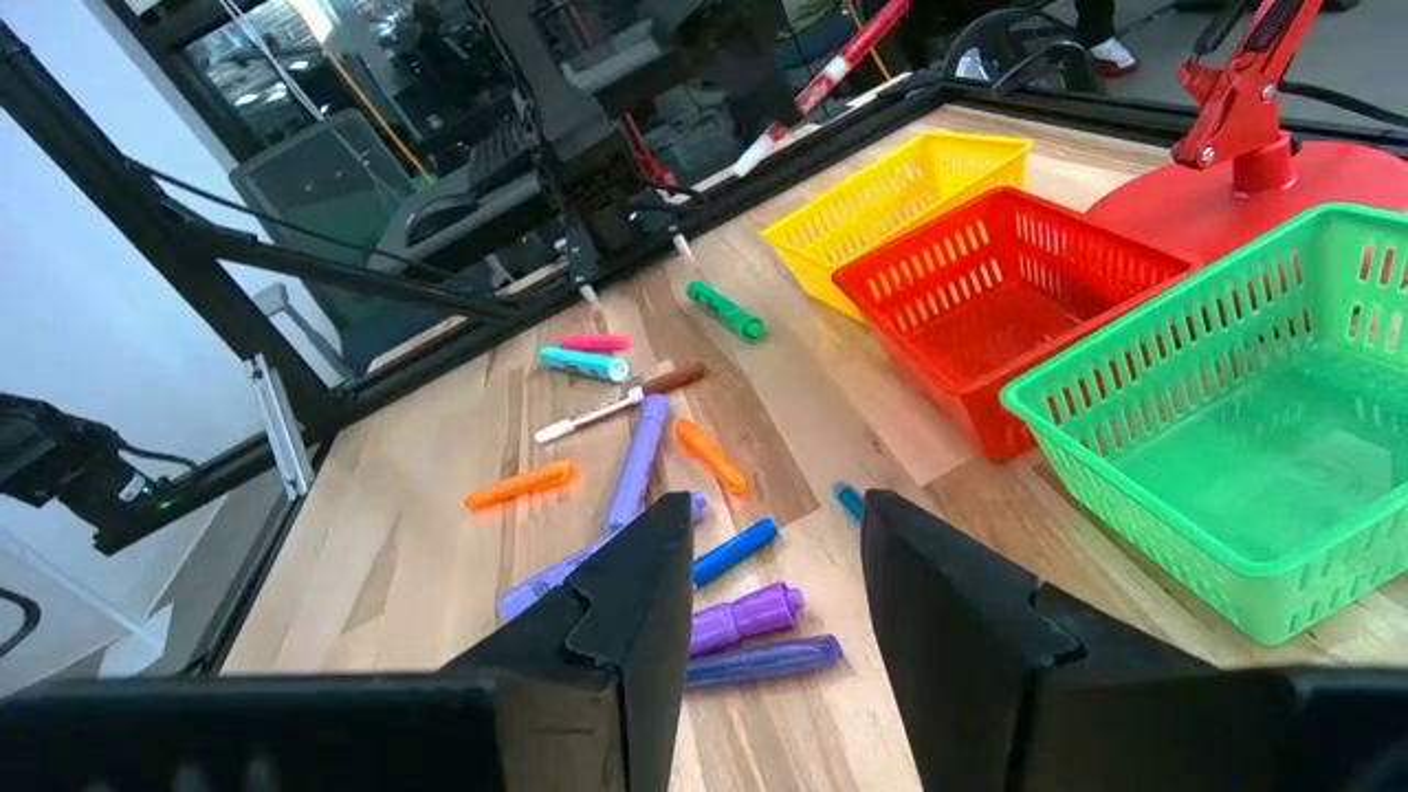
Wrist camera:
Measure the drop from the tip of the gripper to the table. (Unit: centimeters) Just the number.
16.7
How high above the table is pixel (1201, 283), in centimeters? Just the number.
5.8
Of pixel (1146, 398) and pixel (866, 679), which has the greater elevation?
pixel (1146, 398)
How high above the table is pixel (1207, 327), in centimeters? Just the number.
3.9
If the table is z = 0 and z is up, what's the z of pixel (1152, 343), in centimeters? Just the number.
4.5
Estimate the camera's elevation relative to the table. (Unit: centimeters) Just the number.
24.1
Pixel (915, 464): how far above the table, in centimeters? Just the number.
0.0
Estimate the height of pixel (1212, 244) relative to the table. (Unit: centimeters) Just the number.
2.8
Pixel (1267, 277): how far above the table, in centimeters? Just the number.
4.5
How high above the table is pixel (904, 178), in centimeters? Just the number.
3.6
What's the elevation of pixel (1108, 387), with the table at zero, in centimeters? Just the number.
3.7
